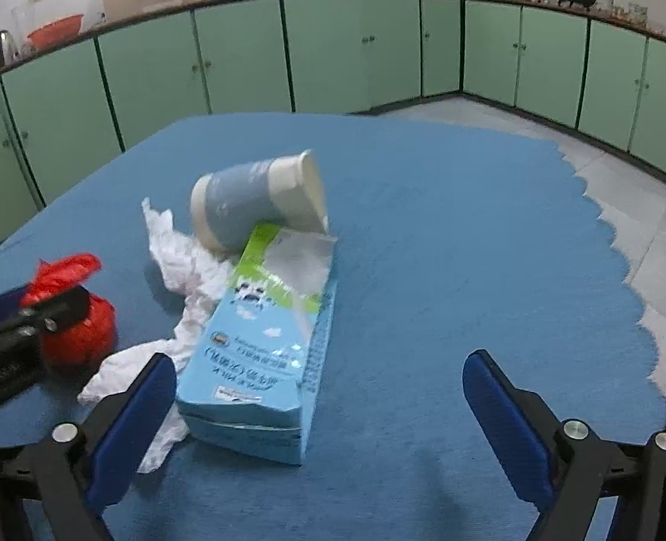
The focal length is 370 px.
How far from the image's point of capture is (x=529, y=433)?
72 mm

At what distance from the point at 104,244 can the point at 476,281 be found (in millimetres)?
289

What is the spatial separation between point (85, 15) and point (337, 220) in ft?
6.625

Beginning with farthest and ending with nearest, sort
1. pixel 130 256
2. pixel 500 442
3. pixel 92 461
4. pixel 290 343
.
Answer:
1. pixel 130 256
2. pixel 290 343
3. pixel 500 442
4. pixel 92 461

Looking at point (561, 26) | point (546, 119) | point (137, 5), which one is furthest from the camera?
point (546, 119)

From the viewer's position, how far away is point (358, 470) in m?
0.133

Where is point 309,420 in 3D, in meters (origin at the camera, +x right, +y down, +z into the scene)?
(-0.010, 0.065, 0.149)

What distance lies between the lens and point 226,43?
1.373 metres

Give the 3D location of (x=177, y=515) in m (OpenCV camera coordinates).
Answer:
(-0.063, 0.103, 0.117)

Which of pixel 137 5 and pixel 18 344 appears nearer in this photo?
pixel 18 344

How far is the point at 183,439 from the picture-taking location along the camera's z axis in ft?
0.476

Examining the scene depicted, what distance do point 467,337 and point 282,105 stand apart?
1784 mm

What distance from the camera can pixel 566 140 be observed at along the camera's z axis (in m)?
1.740

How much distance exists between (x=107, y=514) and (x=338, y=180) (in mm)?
295

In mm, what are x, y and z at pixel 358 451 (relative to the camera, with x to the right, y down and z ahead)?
(11, 75, 140)

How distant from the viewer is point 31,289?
154 mm

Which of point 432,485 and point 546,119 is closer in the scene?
point 432,485

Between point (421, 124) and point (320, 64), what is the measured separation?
1550 mm

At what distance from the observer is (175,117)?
1441mm

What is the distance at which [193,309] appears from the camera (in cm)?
17.2

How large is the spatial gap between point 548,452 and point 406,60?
2.334 m

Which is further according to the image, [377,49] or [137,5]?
[377,49]

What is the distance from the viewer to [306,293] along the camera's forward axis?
0.618 feet
